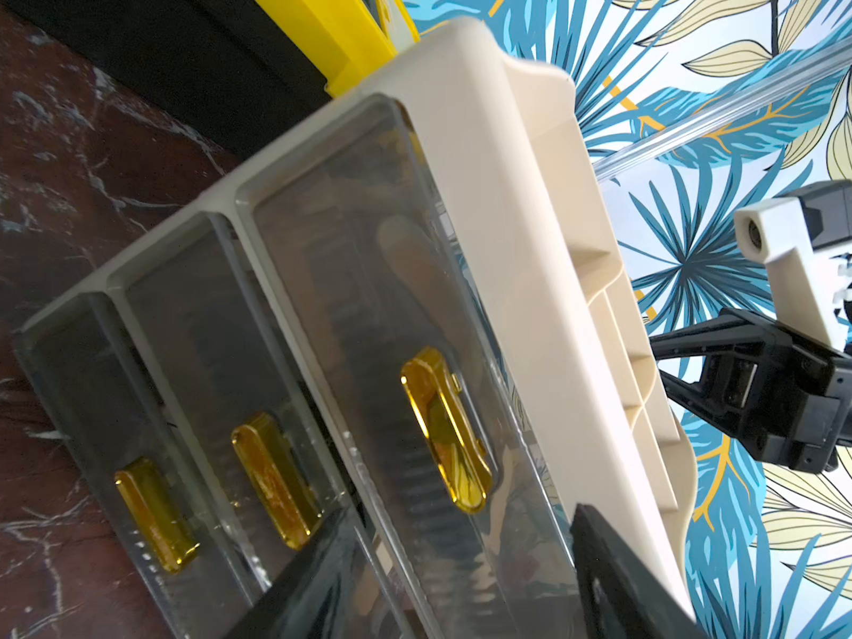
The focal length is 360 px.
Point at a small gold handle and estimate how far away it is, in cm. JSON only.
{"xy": [163, 529], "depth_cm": 15.3}
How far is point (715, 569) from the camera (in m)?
0.59
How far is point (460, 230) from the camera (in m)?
0.10
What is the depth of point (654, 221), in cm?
75.0
